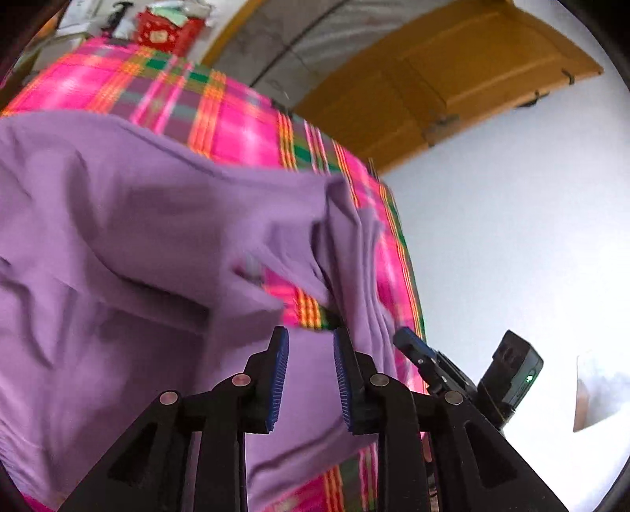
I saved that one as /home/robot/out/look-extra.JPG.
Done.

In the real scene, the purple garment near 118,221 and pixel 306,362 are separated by 8.4 in, point to point.
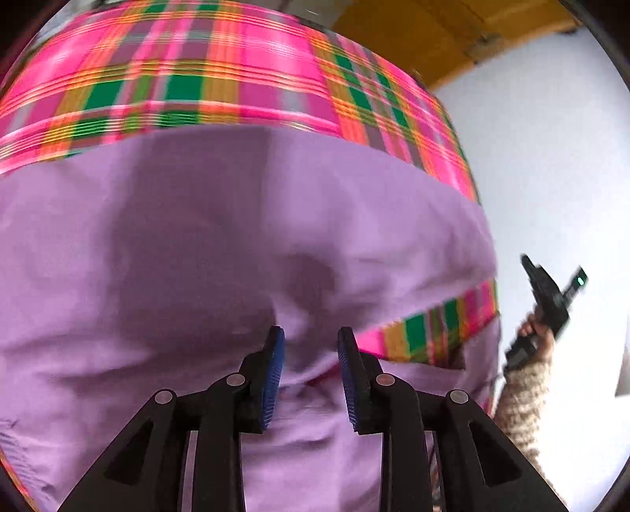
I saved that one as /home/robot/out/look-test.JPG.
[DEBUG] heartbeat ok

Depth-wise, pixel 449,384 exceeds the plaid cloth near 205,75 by 3.2 in.
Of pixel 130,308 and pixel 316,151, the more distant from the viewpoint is pixel 316,151.
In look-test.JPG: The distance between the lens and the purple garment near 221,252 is 5.0 in.
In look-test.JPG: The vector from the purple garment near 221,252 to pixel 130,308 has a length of 2.4 in.
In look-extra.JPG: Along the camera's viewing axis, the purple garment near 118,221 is 5.5 in out.
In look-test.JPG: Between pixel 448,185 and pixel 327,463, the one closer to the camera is pixel 327,463.
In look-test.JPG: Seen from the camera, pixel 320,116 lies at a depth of 7.4 in.
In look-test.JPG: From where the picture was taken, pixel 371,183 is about 7.8 in away.
